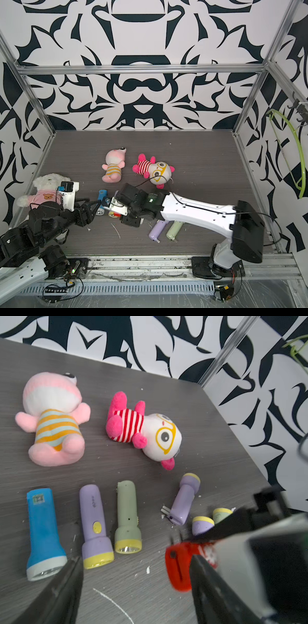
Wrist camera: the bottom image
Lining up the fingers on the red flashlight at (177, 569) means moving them 4cm to the right and 6cm down.
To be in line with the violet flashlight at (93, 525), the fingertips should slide 6cm to the left.
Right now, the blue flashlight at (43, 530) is 19cm from the gripper tips.
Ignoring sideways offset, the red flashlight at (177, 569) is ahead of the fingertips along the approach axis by 4cm.
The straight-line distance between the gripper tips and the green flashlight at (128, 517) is 21cm.
